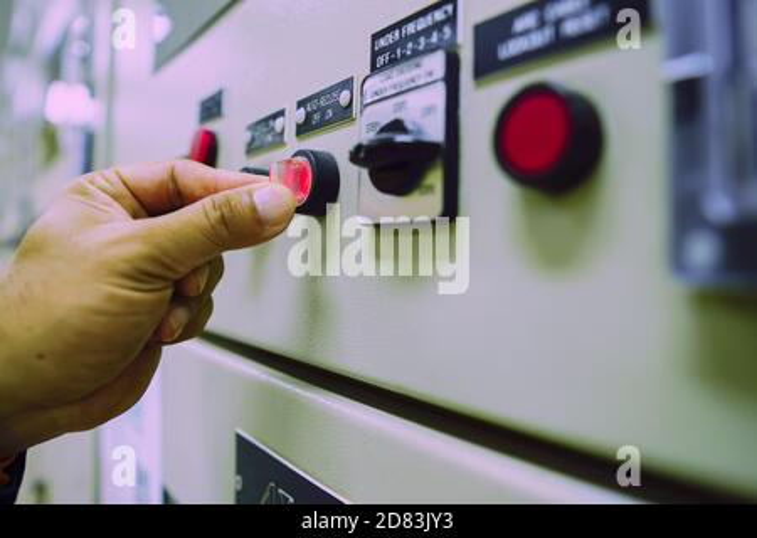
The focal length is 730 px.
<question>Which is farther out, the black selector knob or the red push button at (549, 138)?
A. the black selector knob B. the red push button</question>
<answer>A</answer>
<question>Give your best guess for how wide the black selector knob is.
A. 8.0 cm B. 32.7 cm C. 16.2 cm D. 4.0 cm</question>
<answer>D</answer>
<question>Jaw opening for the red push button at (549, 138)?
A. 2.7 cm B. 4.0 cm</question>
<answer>B</answer>
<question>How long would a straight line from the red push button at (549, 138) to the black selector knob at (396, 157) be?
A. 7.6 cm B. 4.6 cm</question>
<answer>A</answer>
